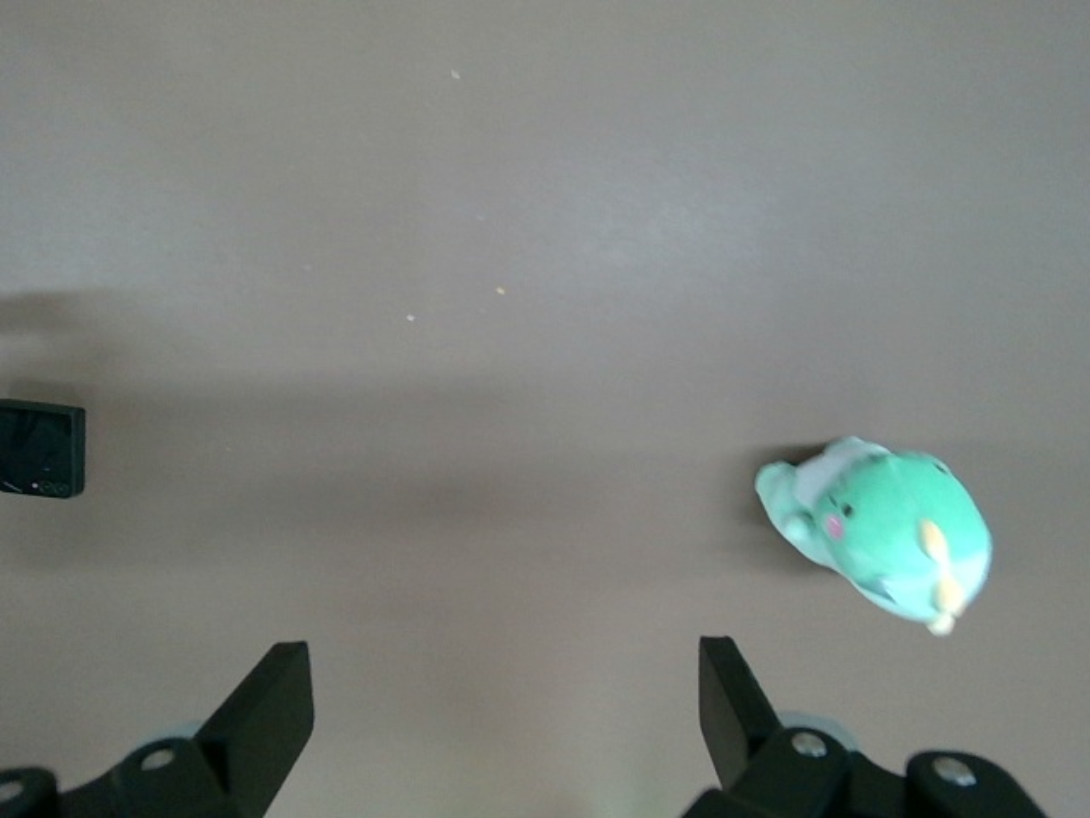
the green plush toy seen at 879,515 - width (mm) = 98
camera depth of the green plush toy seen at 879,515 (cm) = 42.4
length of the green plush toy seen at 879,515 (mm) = 156
